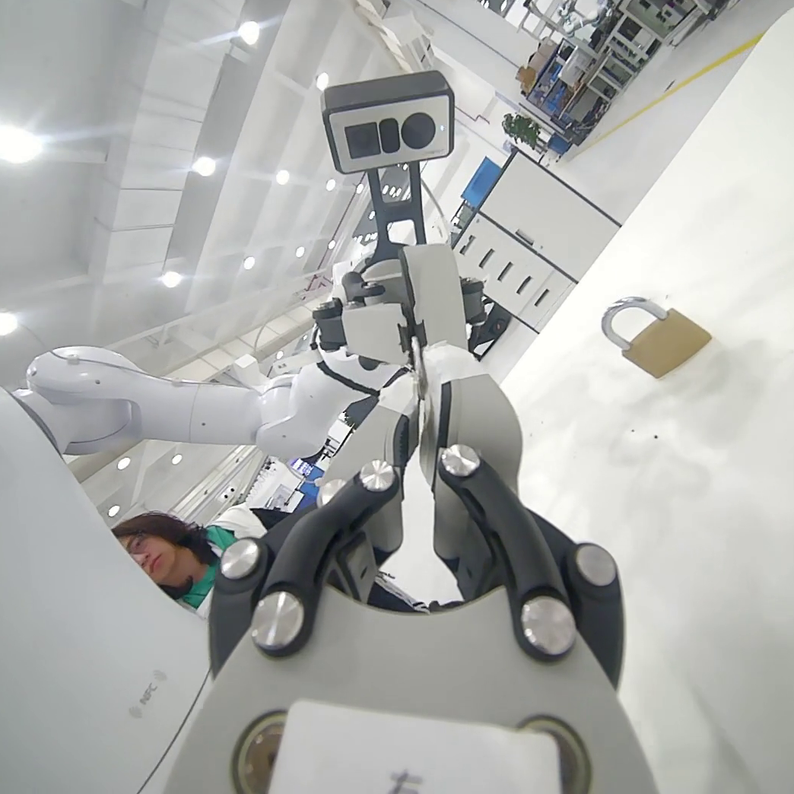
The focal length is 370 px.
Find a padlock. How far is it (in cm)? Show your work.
Pixel: (660, 337)
Endpoints: (633, 363), (669, 309)
Size in the image = sqrt((669 - 633)^2 + (363 - 309)^2) = 65 px
Physical size: about 4.3 cm
Distance from the camera = focal length * physical size / size in the image = 370 * 4.3 / 65 = 24.5 cm
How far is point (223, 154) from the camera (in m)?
3.895
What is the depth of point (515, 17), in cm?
528.5
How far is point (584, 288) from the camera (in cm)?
50.3
